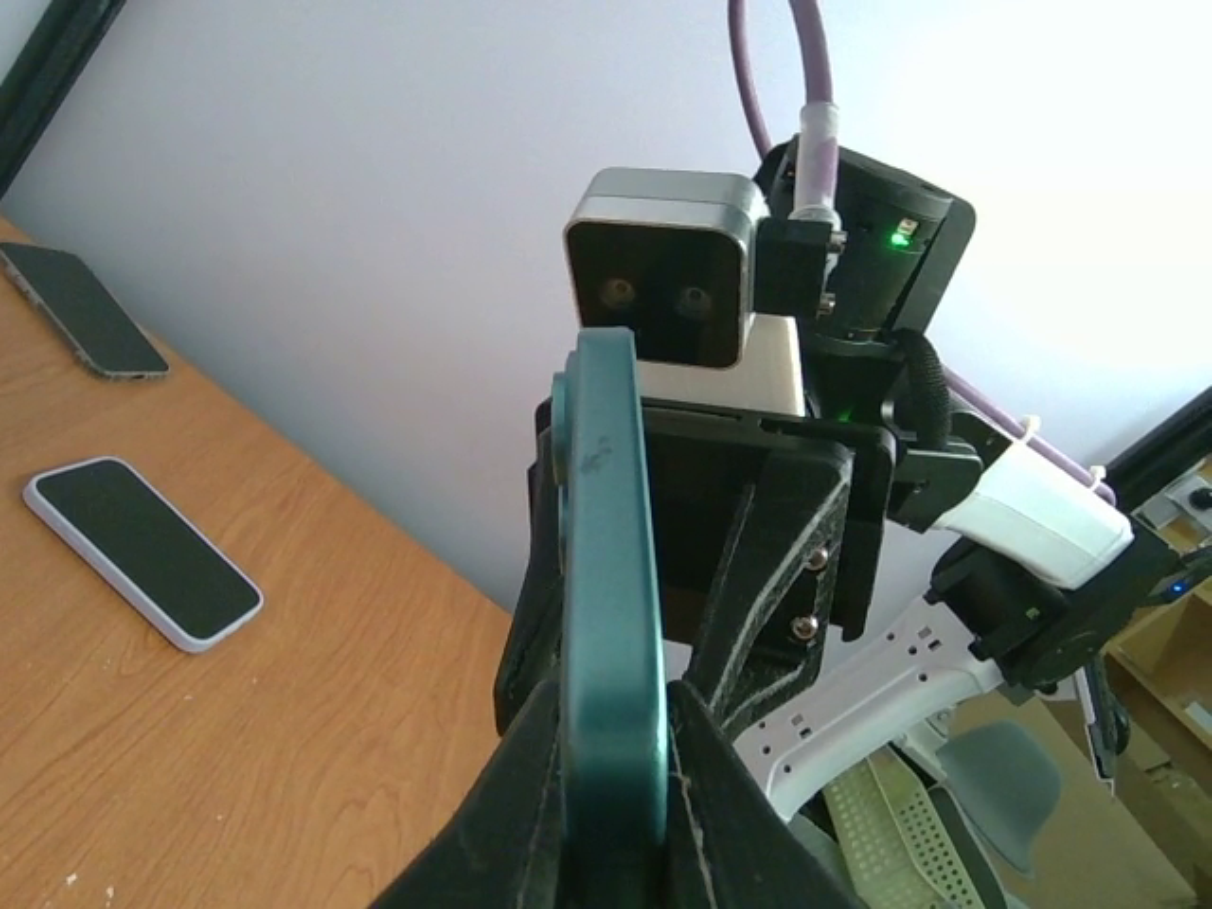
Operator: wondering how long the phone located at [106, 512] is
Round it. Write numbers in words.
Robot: fifteen centimetres
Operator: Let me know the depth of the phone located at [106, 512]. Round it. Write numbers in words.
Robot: forty-eight centimetres
